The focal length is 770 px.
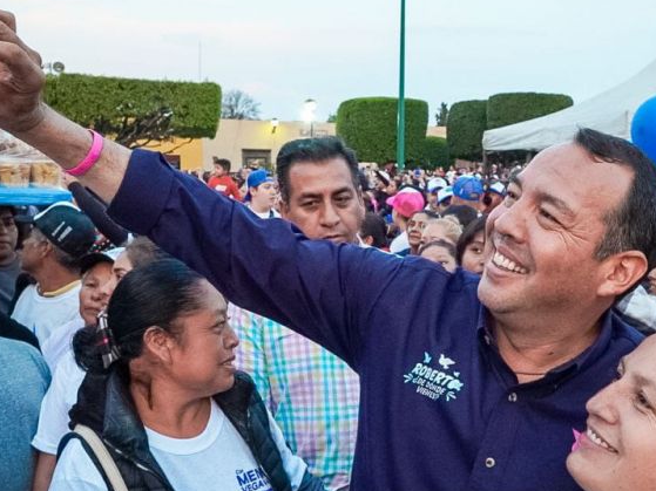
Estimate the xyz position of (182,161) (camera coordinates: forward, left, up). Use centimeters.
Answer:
(4011, 726, 425)

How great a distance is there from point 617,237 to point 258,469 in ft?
4.33

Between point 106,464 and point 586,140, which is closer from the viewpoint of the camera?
point 586,140

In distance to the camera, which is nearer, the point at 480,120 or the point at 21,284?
the point at 21,284

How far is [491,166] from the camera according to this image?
31474 mm

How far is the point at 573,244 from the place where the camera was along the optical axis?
68.0 inches

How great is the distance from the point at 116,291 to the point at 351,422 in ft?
3.12

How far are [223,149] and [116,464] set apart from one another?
44619 millimetres

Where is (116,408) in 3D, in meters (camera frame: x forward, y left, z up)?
(2.27, 0.60, -0.47)

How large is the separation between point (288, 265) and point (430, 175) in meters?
25.2

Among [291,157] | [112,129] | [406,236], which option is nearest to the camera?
[291,157]

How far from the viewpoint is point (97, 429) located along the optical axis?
2.22 m

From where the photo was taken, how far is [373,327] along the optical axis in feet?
6.24

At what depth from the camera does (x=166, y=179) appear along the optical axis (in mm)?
1770

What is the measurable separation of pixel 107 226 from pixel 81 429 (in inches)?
103

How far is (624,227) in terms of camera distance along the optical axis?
177 centimetres

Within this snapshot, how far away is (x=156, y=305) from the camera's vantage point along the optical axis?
2429mm

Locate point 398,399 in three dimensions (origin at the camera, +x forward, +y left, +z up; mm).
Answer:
(1814, -167, -363)

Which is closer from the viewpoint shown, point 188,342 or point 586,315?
point 586,315

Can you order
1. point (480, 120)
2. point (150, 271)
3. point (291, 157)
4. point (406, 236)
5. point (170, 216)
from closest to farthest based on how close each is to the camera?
point (170, 216), point (150, 271), point (291, 157), point (406, 236), point (480, 120)

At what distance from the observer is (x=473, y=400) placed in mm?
1740

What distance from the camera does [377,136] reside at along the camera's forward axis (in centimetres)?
3771

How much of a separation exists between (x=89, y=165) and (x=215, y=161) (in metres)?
18.4
